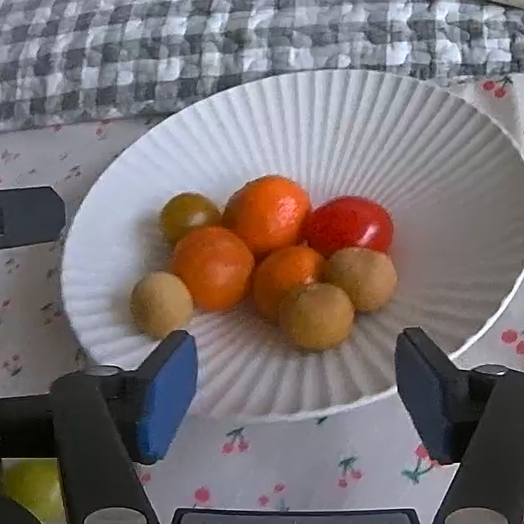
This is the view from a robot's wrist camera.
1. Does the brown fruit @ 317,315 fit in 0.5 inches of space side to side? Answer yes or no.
no
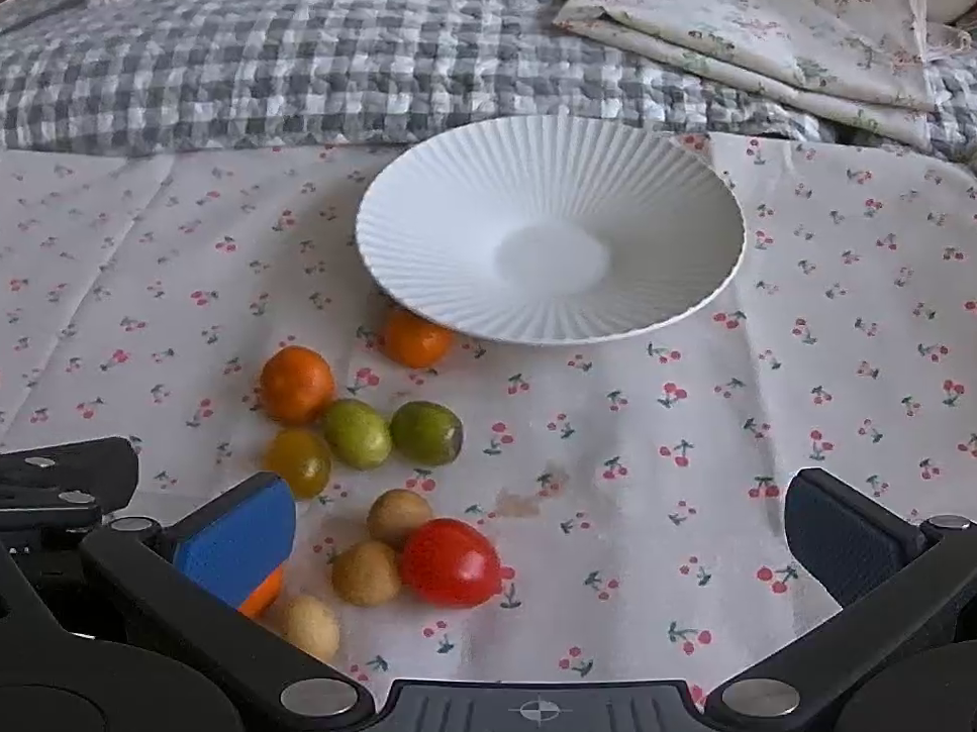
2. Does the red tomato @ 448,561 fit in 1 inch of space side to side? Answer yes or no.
no
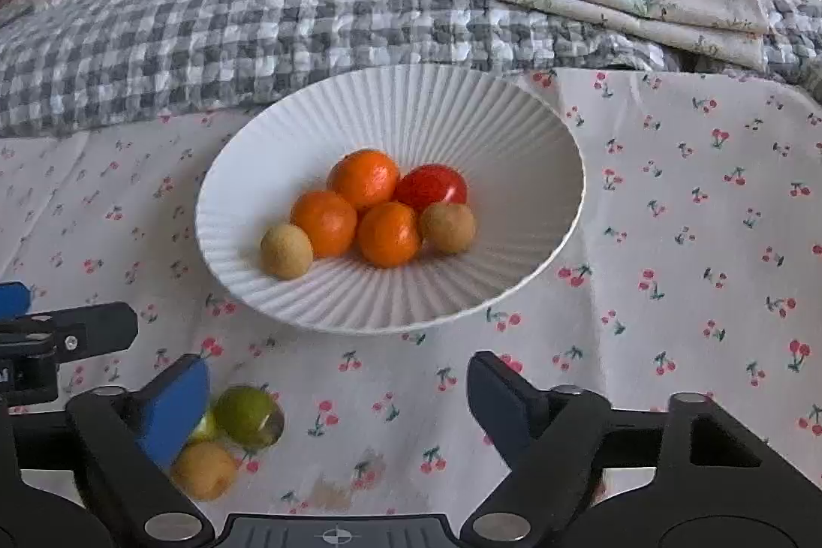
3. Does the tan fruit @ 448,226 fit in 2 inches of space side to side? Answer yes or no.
yes
